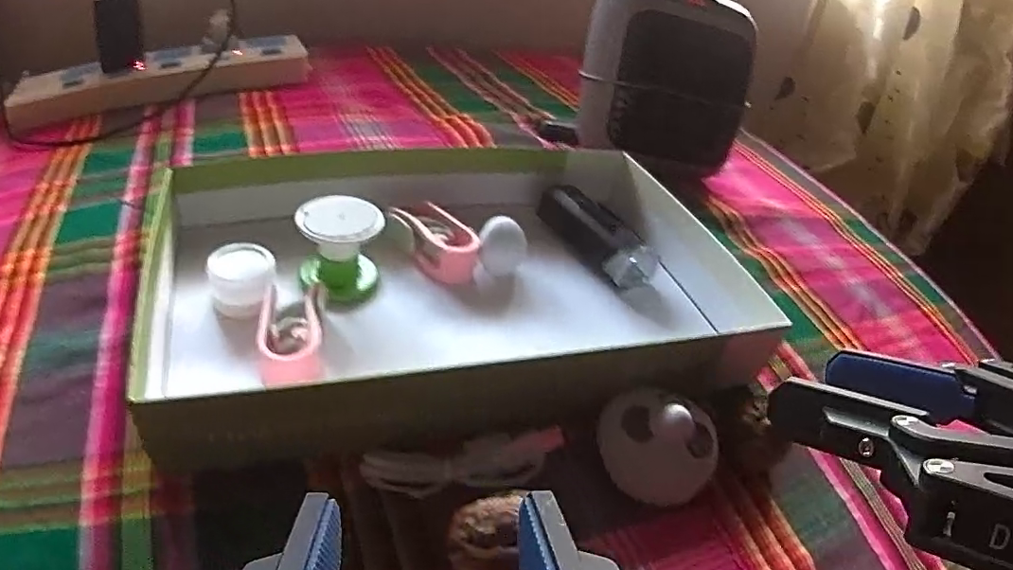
the white cap at pixel (x=241, y=280)_width:
2.6 cm
closest to lens, the walnut at pixel (x=489, y=534) or the green-and-white spool at pixel (x=339, y=251):
The walnut
measured depth of the white cap at pixel (x=241, y=280):
21.2 cm
distance from camera to the shallow box at pixel (x=333, y=416):
16.4 cm
